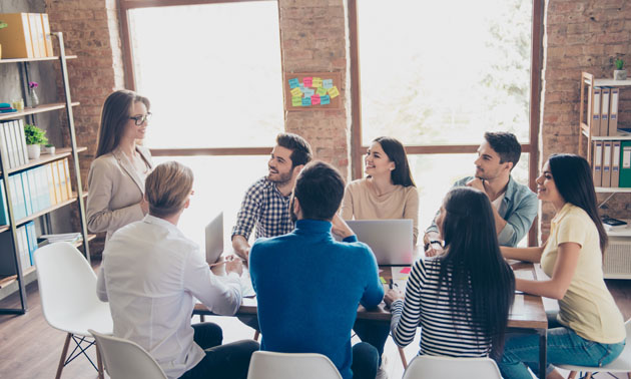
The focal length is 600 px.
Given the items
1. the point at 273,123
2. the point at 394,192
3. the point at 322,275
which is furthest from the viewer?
the point at 273,123

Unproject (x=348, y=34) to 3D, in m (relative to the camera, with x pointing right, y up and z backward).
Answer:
(0.27, 1.29, -4.97)

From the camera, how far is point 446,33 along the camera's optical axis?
4.88m

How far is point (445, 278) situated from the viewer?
2182 mm

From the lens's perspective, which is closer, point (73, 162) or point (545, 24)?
point (545, 24)

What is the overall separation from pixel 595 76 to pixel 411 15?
151 cm

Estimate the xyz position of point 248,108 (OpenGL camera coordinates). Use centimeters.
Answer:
(-60, 73, -537)

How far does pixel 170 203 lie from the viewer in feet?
7.73

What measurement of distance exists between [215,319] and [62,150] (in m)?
2.11

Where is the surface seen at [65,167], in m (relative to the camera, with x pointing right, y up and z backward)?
(-2.13, 0.18, -5.10)

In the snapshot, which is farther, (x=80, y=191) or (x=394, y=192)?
(x=80, y=191)

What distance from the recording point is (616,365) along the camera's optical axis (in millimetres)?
2549

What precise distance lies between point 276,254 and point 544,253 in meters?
1.30

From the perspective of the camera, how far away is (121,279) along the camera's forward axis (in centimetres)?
228

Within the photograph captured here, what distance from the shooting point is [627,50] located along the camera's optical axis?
4422mm

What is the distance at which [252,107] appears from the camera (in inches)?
211

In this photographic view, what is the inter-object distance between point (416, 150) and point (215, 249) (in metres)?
2.56

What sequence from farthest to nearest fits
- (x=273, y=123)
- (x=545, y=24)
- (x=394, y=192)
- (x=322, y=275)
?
(x=273, y=123) → (x=545, y=24) → (x=394, y=192) → (x=322, y=275)

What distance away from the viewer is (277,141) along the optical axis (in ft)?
11.1

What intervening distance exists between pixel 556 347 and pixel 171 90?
4092mm

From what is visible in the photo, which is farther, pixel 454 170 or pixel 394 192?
pixel 454 170

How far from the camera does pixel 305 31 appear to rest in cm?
490

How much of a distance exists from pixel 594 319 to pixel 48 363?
10.4ft
